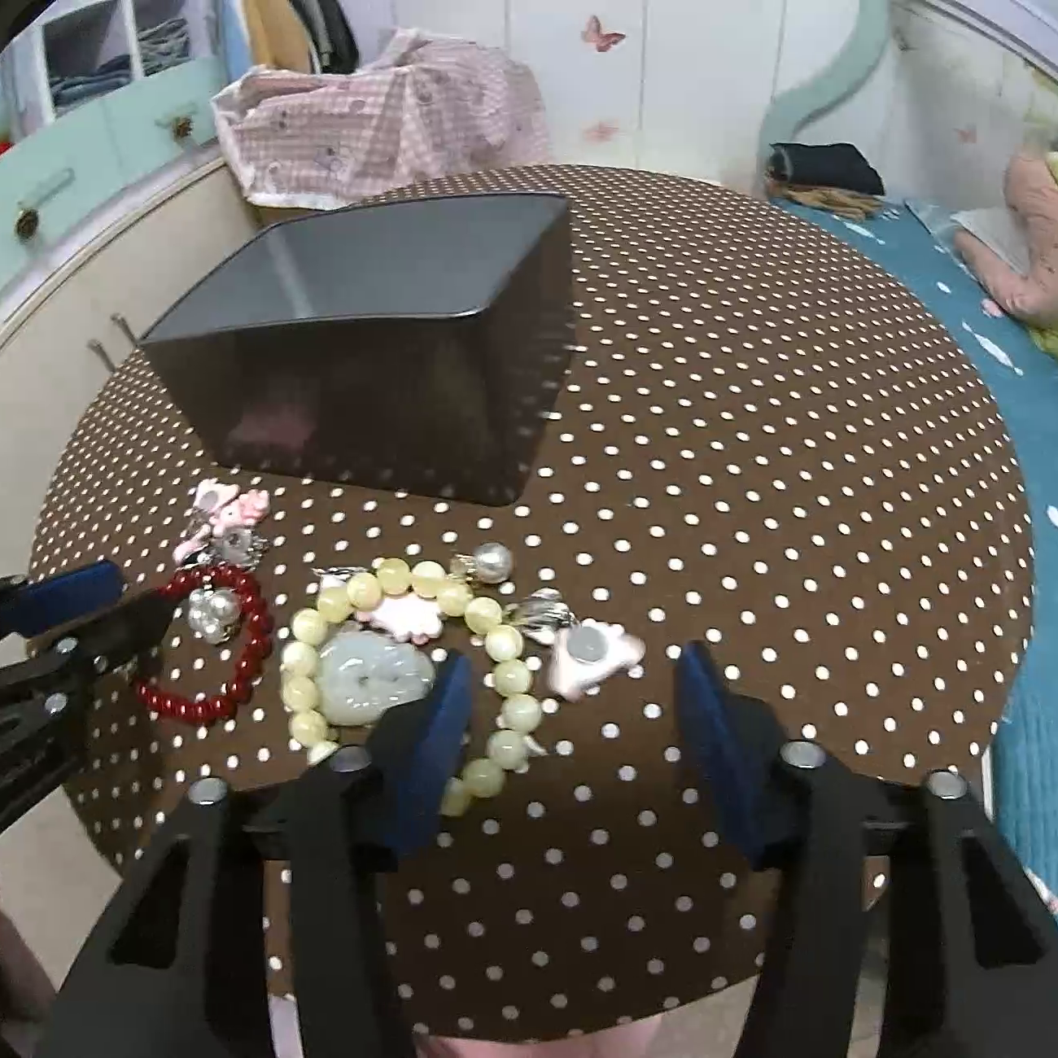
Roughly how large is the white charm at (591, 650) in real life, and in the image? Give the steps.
True size ≈ 2.3 cm
Endpoints: (549, 676), (624, 631)
Size in pixels = sqrt((624 - 549)^2 + (676 - 631)^2) = 87 px
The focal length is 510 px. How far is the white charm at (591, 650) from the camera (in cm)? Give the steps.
Depth = focal length * true size / size in pixels = 510 * 2.3 / 87 = 13.5 cm
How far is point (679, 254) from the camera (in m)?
0.258
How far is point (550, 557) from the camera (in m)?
0.146
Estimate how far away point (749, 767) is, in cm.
7.3
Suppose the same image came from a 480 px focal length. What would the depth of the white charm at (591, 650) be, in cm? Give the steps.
Depth = focal length * true size / size in pixels = 480 * 2.3 / 87 = 12.7 cm
